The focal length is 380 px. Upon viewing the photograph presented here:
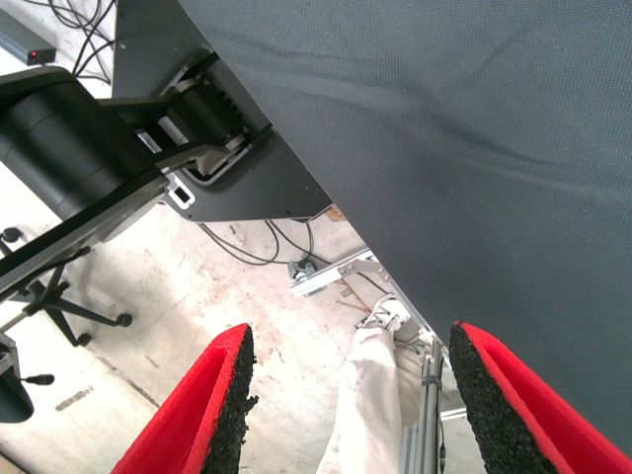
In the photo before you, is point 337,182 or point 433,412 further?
point 433,412

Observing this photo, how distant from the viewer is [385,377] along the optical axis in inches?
43.47

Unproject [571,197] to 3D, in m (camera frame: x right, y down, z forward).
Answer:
(0.109, -0.020, 0.163)

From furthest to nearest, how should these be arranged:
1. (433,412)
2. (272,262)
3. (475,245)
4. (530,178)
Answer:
(272,262), (433,412), (475,245), (530,178)

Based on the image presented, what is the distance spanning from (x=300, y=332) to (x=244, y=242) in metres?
0.484

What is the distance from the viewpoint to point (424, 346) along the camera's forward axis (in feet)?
4.408

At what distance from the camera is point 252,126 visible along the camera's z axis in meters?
0.830

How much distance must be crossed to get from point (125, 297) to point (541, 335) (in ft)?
6.808

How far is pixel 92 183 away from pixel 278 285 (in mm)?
1196

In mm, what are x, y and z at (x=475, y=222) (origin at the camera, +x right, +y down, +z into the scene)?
(75, -10, 180)

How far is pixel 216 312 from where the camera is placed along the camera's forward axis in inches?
70.25

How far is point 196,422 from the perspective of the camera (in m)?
0.066

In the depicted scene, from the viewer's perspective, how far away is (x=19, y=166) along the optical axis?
0.400 metres

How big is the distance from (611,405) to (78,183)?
19.23 inches

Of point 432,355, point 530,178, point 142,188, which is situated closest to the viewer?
point 530,178

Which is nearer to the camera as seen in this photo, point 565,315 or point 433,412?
point 565,315

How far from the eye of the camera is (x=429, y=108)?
6.32 inches

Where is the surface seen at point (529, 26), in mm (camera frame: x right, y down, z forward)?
(78, -80, 138)

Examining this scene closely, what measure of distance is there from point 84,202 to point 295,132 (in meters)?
0.329

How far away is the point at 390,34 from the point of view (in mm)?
151

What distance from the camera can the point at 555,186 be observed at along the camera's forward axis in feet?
0.532

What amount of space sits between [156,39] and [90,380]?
100.13 inches

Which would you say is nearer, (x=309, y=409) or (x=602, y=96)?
(x=602, y=96)
